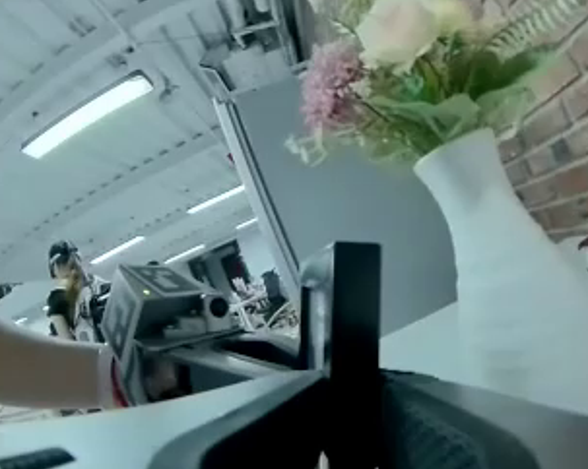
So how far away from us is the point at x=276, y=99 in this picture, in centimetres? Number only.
89.1
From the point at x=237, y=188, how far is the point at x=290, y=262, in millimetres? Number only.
3480
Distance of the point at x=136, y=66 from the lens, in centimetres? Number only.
213.6
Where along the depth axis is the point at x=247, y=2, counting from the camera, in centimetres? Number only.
170.2
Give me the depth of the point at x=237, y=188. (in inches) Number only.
163.6
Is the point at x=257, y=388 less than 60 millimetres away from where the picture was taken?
No.
